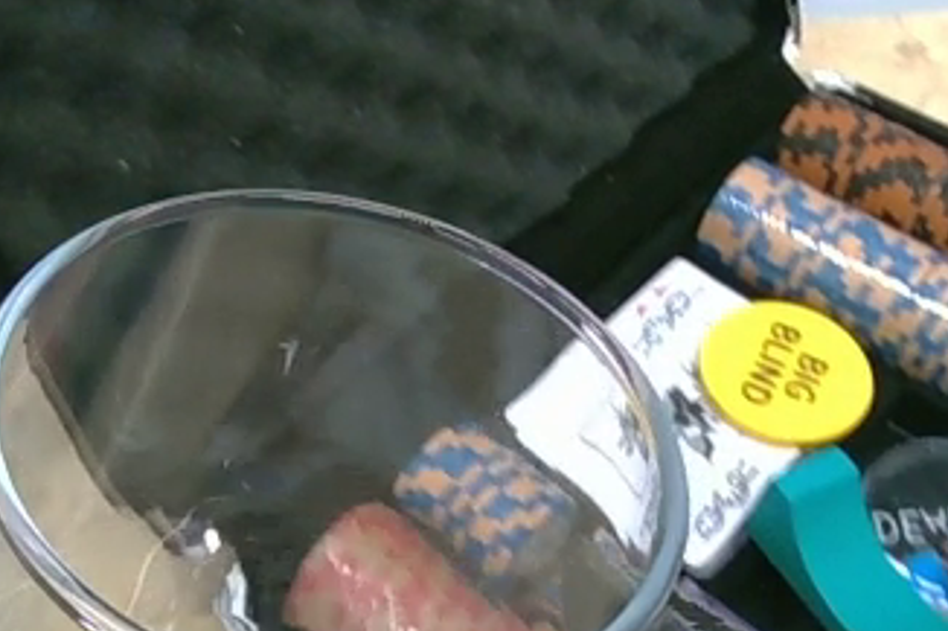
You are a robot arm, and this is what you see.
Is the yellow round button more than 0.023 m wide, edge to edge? Yes
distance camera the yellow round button 0.336 m
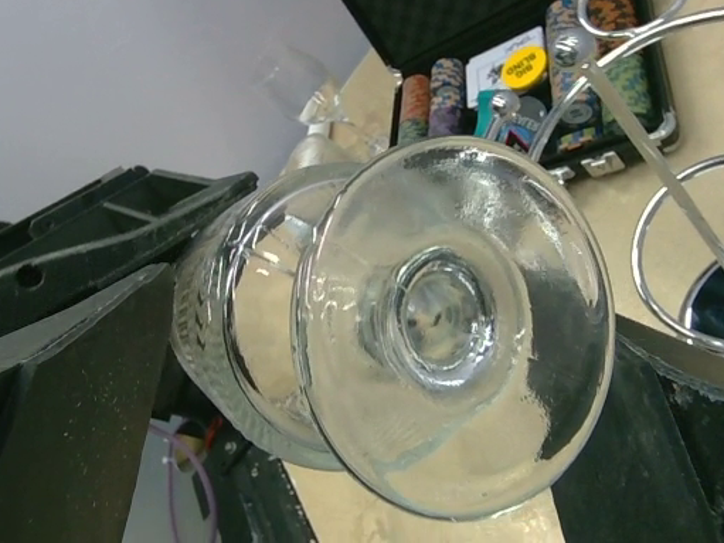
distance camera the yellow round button 0.569 m
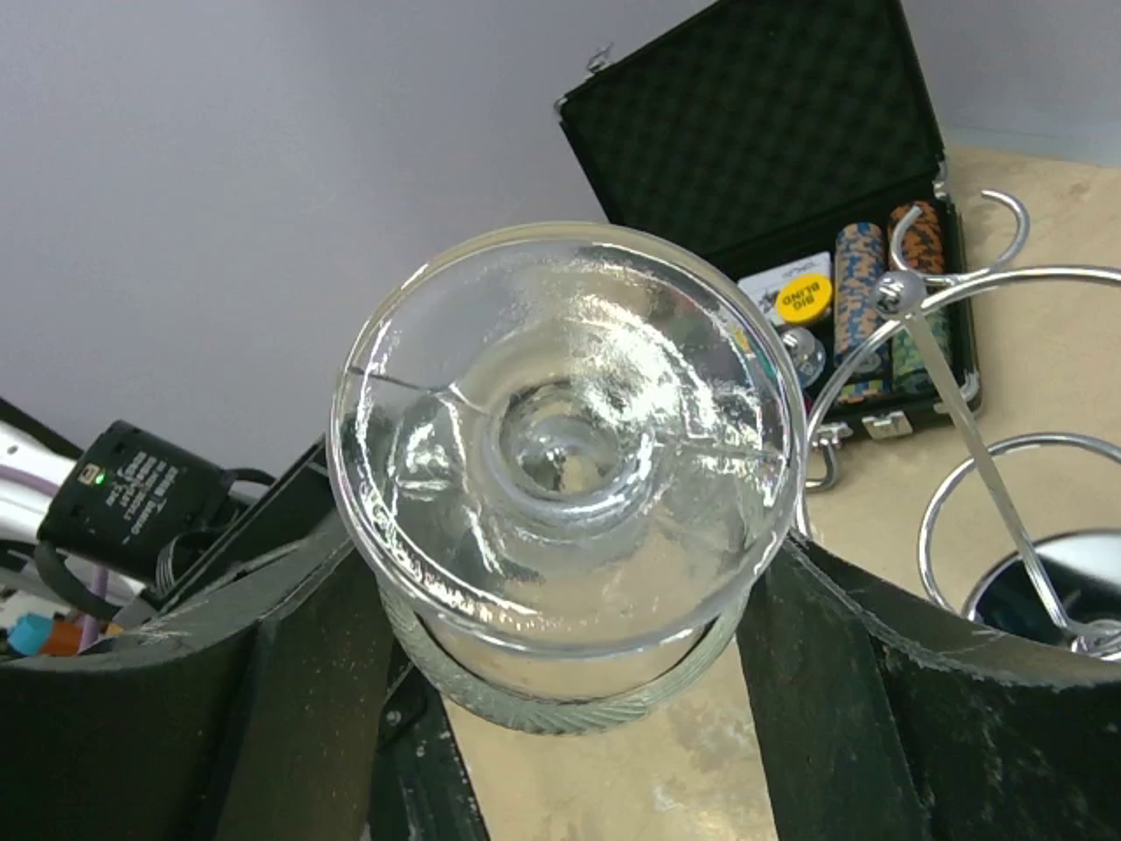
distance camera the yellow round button 0.589 m
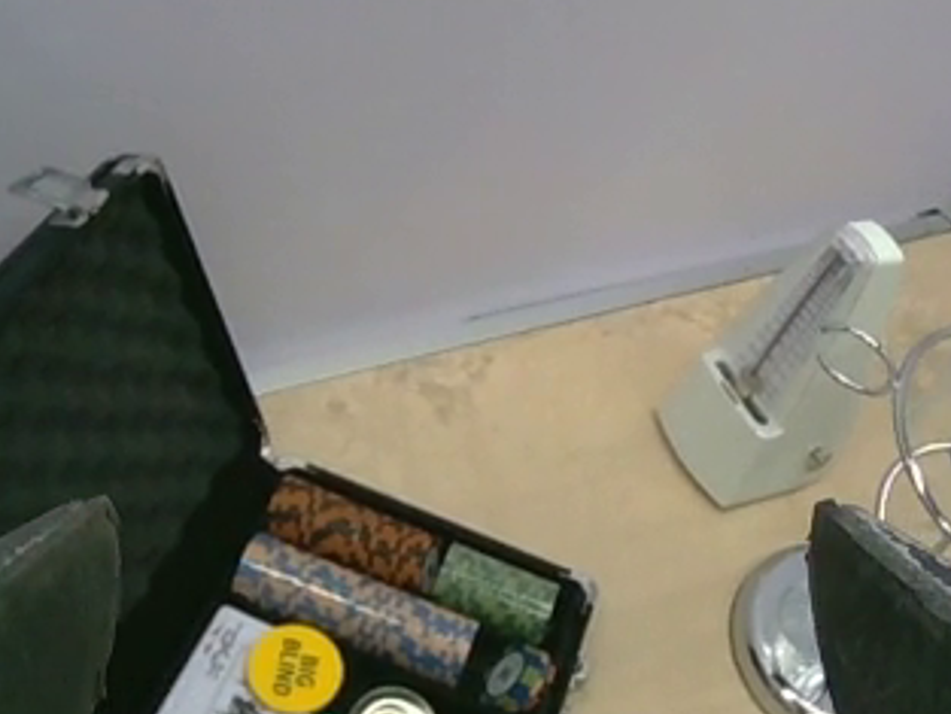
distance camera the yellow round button 0.622 m
